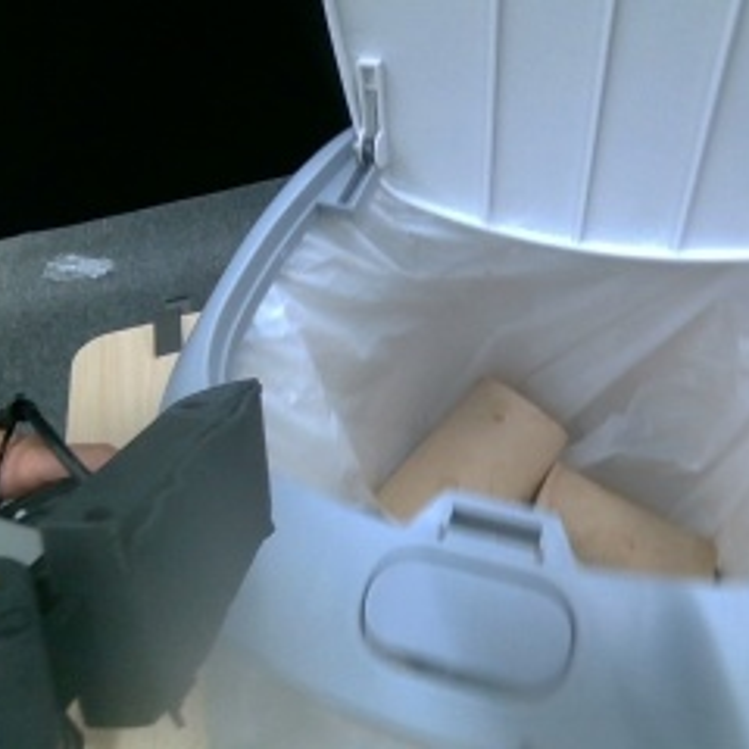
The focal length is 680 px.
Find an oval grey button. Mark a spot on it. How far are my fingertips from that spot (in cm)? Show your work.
Where the fingertips would meet: at (520, 425), depth ≈ 11.2 cm
Oval grey button: at (469, 622), depth ≈ 13.1 cm
Forward = object depth - fingertip depth = 13.1 - 11.2 = 1.9 cm
Right of the fingertips ≈ -0.8 cm
Down from the fingertips ≈ 3.9 cm
Straight-line distance = sqrt(forward^2 + right^2 + down^2) = sqrt(1.9^2 + (-0.8)^2 + 3.9^2) = 4.4 cm
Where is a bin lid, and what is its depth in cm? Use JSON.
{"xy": [650, 129], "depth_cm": 20.6}
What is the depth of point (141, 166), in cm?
136.1
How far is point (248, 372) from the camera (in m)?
0.193
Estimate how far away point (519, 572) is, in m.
0.134
